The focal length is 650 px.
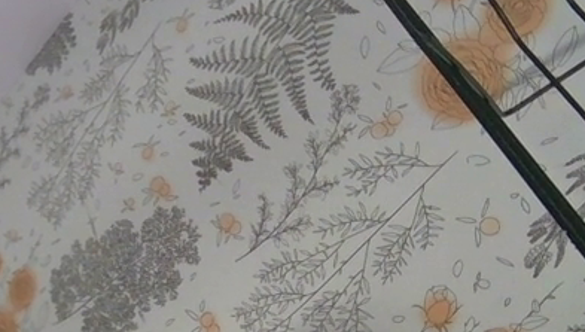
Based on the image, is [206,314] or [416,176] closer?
[416,176]

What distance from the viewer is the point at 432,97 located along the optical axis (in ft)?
1.171

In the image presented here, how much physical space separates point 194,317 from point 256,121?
12.7 centimetres

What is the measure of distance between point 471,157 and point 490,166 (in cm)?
1.0

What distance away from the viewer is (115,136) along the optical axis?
44.3 centimetres

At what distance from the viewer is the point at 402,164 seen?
35.6 cm

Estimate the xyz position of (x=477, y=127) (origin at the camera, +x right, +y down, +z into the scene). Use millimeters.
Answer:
(91, -19, 345)

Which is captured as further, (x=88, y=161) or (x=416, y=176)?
(x=88, y=161)

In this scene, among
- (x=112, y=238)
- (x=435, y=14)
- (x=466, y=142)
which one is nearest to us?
(x=466, y=142)

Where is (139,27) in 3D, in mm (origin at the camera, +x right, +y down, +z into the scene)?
(-109, -97, 454)

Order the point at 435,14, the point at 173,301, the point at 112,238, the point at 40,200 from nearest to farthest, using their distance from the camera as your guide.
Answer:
1. the point at 435,14
2. the point at 173,301
3. the point at 112,238
4. the point at 40,200

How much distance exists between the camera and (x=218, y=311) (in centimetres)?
38.1

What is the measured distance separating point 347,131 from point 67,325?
0.766 feet

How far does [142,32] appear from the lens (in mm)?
452

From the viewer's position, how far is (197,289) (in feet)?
1.284

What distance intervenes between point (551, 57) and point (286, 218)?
0.514ft

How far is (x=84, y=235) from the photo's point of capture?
1.435 feet

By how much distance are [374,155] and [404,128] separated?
0.021 metres

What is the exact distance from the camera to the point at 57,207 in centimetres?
45.4

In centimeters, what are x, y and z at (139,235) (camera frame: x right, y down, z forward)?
(-10.2, 4.6, 41.7)

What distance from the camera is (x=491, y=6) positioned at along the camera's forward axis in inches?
13.98

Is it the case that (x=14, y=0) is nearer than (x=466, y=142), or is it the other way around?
(x=466, y=142)
